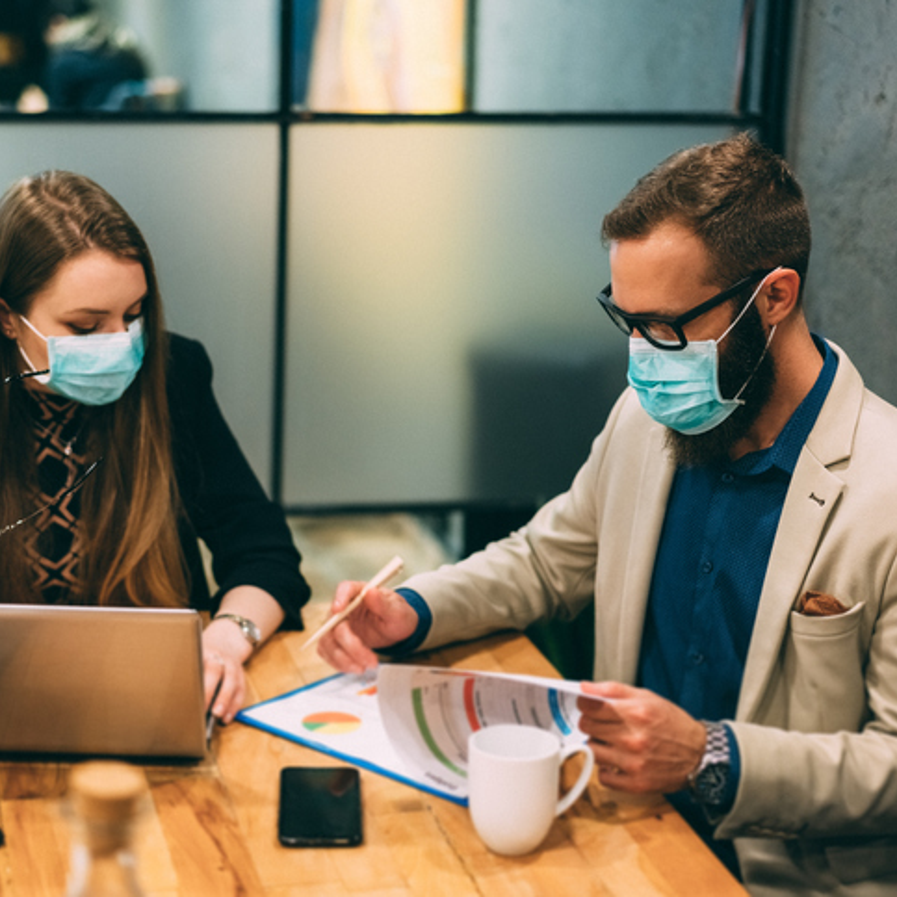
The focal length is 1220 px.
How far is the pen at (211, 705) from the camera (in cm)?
144.5
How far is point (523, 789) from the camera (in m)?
1.18
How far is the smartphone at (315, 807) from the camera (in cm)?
125.6
